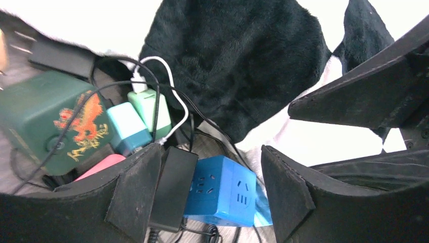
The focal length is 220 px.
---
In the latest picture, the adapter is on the left.
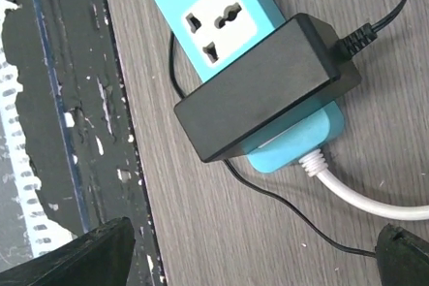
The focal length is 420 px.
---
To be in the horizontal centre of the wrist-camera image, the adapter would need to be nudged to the left.
